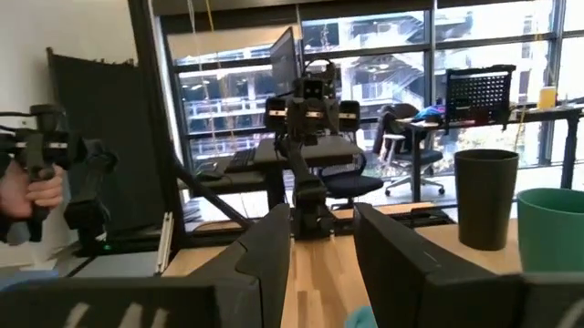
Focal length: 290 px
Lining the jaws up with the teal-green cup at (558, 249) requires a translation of 24.1cm right and 11.9cm down.
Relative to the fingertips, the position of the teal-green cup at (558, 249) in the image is lower.
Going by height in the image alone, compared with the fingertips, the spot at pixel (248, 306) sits lower.
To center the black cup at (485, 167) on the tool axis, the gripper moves 22.8cm right and 7.7cm down.
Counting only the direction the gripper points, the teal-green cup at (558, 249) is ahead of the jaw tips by 13.7cm.
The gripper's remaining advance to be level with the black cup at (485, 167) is 24.9cm.
